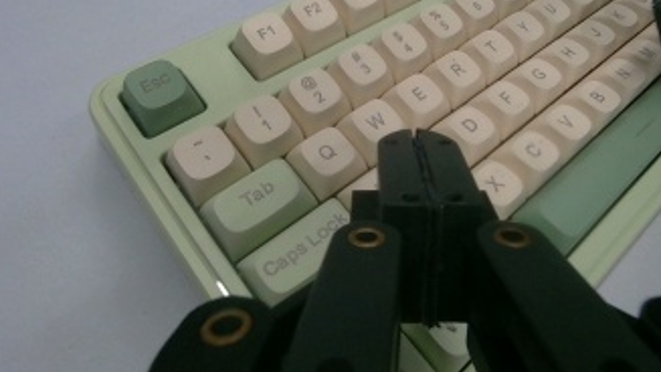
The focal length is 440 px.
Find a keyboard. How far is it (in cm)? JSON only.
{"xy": [482, 41], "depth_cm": 16.1}
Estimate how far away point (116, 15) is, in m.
0.196
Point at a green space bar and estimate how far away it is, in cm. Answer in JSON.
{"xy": [564, 207], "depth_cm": 13.0}
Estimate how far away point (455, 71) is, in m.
0.152
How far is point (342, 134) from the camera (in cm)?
13.5
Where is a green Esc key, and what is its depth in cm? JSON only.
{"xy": [160, 98], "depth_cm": 12.6}
